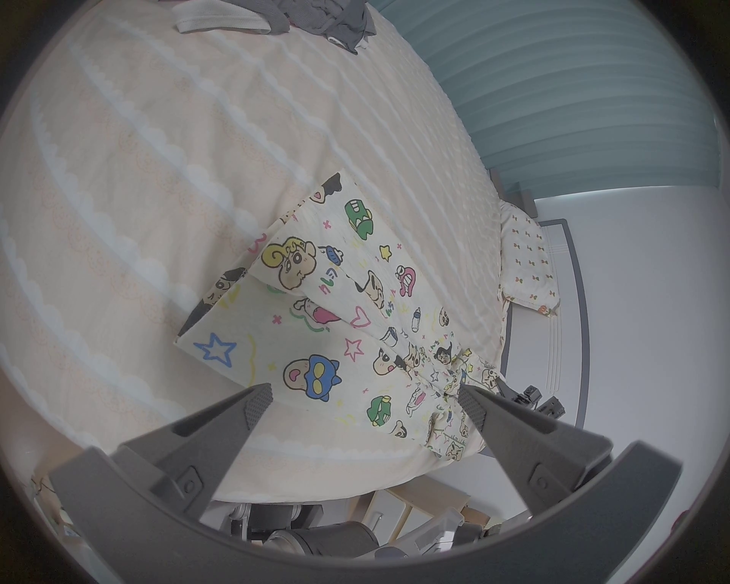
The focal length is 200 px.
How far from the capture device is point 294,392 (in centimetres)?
14.8

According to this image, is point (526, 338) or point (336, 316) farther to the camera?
point (526, 338)

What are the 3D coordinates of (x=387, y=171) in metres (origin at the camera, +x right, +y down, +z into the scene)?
(0.036, -0.184, 0.272)

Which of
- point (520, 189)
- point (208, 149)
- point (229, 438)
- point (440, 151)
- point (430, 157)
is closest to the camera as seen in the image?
point (229, 438)

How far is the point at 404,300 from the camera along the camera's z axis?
270mm

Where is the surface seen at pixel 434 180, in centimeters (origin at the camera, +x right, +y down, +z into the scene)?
(15.8, -24.9, 38.8)

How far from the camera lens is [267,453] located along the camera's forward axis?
13.8 centimetres

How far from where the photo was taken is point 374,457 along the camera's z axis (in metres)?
0.23

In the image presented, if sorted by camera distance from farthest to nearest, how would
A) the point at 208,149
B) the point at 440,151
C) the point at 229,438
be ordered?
1. the point at 440,151
2. the point at 208,149
3. the point at 229,438

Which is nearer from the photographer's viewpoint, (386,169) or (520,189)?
(386,169)

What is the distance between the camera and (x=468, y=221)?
0.53m

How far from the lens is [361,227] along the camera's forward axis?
223mm

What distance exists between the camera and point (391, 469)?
0.25 meters

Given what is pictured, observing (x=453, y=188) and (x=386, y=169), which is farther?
(x=453, y=188)

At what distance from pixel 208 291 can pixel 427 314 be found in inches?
11.83

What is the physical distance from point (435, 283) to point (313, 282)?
0.26m

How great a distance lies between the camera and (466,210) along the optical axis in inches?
20.35

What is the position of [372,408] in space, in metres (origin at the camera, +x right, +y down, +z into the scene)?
(0.011, 0.143, 0.222)

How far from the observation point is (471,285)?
19.87 inches

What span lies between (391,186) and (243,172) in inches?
8.10

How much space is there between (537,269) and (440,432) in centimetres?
101.3

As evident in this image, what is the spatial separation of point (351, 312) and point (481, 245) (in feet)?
2.06

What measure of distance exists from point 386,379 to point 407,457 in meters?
0.20
